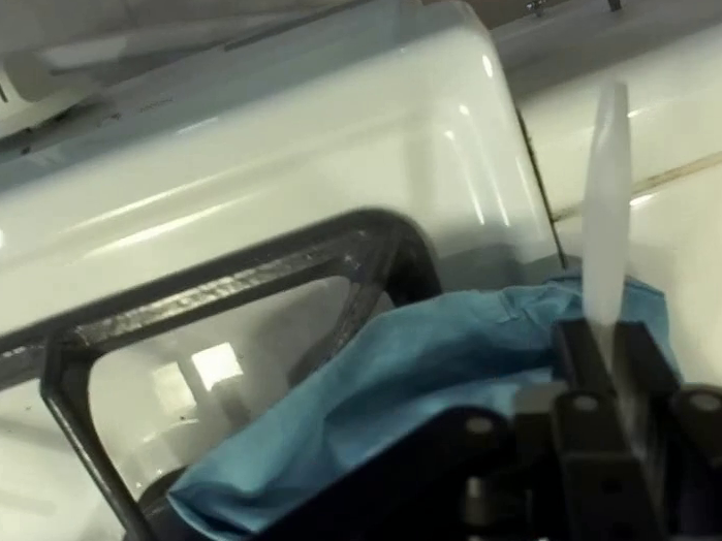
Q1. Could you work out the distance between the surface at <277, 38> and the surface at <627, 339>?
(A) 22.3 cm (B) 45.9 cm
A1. A

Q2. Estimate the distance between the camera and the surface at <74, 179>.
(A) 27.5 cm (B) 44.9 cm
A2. A

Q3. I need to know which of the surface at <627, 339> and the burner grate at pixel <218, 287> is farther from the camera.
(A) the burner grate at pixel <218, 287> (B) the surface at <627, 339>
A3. A

